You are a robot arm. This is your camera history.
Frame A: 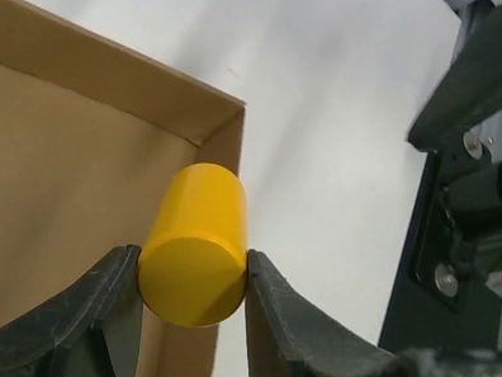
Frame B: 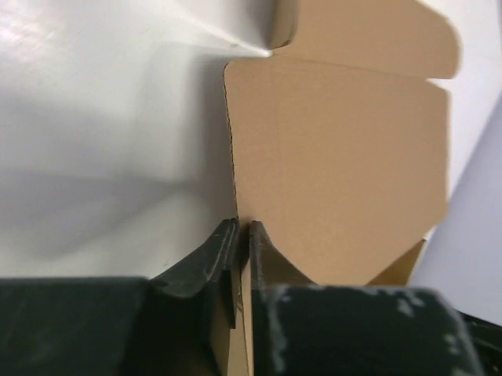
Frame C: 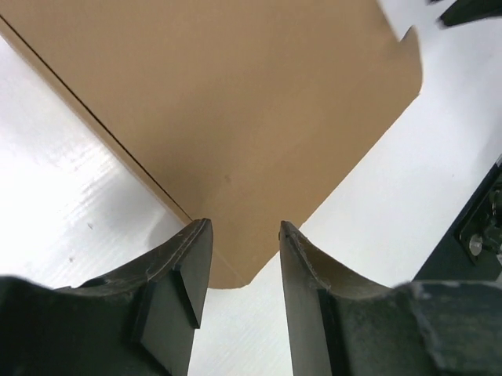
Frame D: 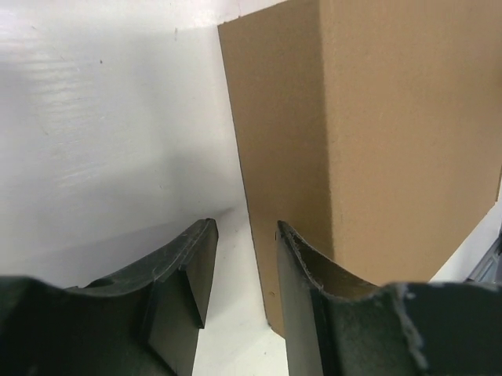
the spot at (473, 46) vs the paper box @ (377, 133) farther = the spot at (473, 46)
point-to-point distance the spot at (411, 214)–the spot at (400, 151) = 46 millimeters
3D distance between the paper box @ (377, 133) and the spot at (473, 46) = 119 millimeters
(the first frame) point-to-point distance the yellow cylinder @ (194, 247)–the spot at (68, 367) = 56 millimeters
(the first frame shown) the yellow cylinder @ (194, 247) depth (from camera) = 124 millimeters
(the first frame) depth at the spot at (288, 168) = 399 millimeters
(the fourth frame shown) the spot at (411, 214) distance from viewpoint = 179 millimeters
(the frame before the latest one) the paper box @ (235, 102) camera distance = 216 millimeters
